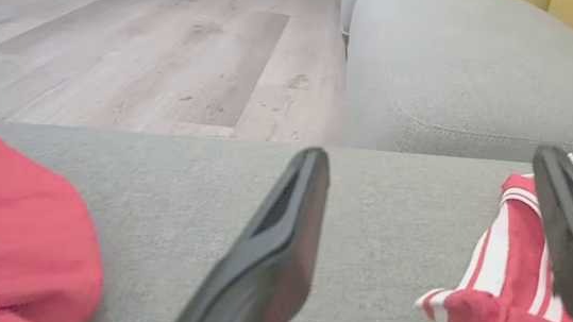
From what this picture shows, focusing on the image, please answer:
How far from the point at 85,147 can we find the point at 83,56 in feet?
4.332

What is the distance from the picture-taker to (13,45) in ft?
5.467

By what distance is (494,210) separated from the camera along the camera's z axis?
346 mm

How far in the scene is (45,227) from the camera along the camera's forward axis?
0.279 m

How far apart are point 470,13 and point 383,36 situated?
0.835 feet

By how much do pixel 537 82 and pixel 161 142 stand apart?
509 mm

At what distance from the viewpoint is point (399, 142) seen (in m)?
0.616

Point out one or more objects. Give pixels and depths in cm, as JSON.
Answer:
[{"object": "grey sofa seat", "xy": [490, 79], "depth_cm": 67.1}]

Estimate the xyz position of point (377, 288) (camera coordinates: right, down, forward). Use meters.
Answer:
(0.047, 0.066, 0.272)

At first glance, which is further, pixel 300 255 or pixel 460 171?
pixel 460 171

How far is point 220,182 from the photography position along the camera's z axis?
1.222 ft

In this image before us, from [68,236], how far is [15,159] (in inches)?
2.94

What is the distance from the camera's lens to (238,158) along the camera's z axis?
414 millimetres

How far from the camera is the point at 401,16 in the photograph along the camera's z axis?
100.4 centimetres

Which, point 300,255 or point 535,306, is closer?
point 300,255

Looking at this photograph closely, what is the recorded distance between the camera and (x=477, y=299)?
0.649ft

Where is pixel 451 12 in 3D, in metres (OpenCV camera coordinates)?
(0.333, -0.308, 1.016)

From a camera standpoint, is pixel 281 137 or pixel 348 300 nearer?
pixel 348 300
